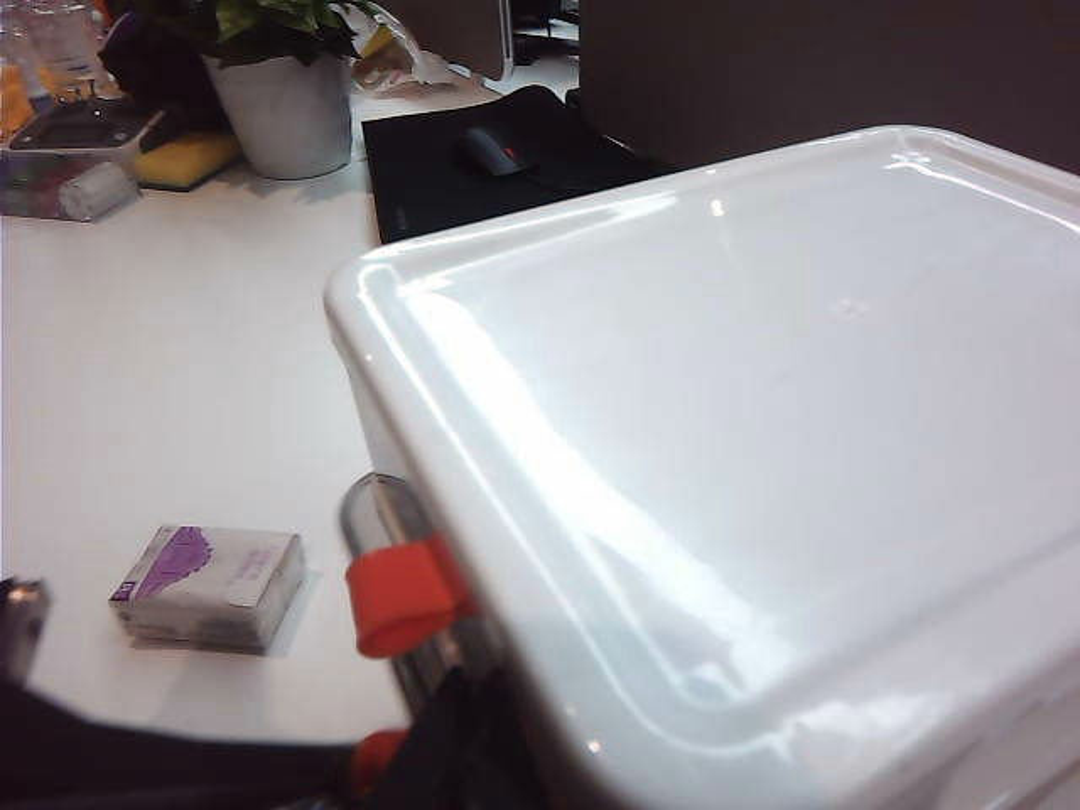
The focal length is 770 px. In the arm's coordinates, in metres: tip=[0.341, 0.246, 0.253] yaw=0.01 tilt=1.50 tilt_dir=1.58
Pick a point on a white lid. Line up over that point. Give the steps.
White lid: at (760, 373)
Where the gripper would land: (477, 701)
Error right in the image ≈ 0.041 m
Error up in the image ≈ 0.046 m
Image right, in the arm's axes = (cos(yaw), sin(yaw)) = (cos(0.01), sin(0.01)) = (1.000, 0.010)
Image up, in the arm's axes = (-sin(yaw), cos(yaw)) = (-0.010, 1.000)
Move = error right × image right + error up × image up = 0.041 × (1.000, 0.010) + 0.046 × (-0.010, 1.000) = (0.041, 0.046) m
Goal = tip + move = (0.341, 0.246) + (0.041, 0.046) = (0.382, 0.292) m
Distance to move = √(0.041² + 0.046²) = 0.062 m
Lined up to begin with (within 0.02 m)? 0.062 ≥ 0.02, so no
